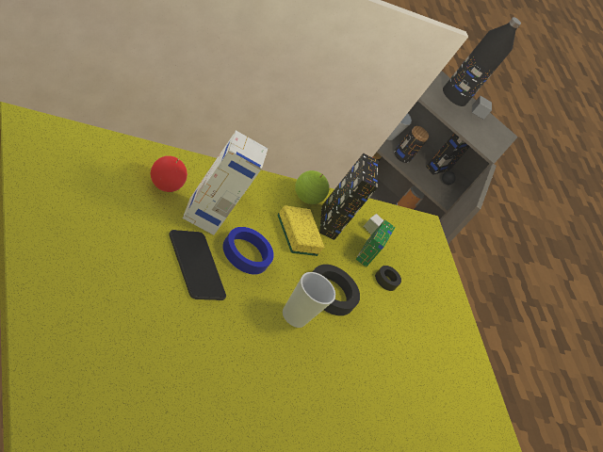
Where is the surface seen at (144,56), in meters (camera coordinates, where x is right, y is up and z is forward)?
(-0.360, 0.389, 2.610)

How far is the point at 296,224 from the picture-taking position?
7.674ft

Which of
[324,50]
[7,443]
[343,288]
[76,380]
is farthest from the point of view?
[324,50]

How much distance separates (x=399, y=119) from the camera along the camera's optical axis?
9.597 ft

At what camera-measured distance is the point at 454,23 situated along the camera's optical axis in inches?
214.51

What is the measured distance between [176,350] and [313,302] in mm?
286

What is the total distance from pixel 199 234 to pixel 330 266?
290mm

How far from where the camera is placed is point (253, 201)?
2.37 m

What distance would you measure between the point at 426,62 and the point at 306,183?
57.2 centimetres

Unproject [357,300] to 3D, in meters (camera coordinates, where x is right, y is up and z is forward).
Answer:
(0.113, -0.151, 2.291)

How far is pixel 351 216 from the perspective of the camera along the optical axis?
2.37 meters

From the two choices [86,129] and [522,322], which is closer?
[86,129]

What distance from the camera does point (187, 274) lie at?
211.1 centimetres

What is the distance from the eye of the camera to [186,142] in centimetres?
284.4

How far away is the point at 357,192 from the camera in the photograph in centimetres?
233.1

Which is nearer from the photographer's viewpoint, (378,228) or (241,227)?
(241,227)

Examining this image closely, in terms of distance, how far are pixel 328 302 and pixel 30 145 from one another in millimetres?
633
